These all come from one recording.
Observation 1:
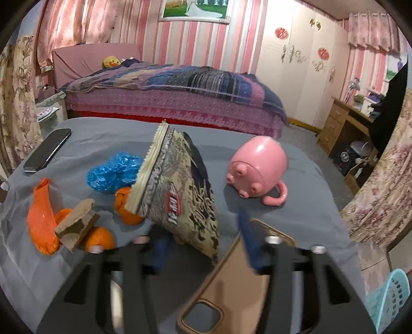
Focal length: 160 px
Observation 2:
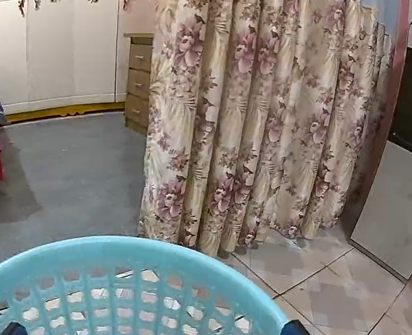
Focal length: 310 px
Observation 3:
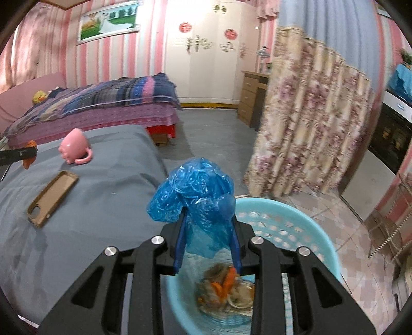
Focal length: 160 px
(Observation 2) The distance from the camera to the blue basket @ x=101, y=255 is 245 millimetres.
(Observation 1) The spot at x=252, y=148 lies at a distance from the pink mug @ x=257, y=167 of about 29 millimetres.
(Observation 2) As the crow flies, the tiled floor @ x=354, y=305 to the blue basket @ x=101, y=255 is 1000 millimetres.
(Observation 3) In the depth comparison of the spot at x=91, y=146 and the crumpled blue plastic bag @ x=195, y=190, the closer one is the crumpled blue plastic bag @ x=195, y=190.
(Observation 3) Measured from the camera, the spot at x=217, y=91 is 2485 millimetres away.
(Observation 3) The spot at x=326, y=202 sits 965 millimetres from the camera.
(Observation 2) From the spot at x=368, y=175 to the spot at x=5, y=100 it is 2566 millimetres.
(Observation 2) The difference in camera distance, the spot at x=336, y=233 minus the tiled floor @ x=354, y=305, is 445 millimetres.
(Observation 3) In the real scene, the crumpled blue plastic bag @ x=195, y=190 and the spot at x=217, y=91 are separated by 2742 millimetres, point to point.
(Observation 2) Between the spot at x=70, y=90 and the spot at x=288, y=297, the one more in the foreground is the spot at x=288, y=297.
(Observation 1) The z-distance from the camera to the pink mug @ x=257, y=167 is 192 millimetres.
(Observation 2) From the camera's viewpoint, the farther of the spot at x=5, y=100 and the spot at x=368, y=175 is the spot at x=5, y=100.
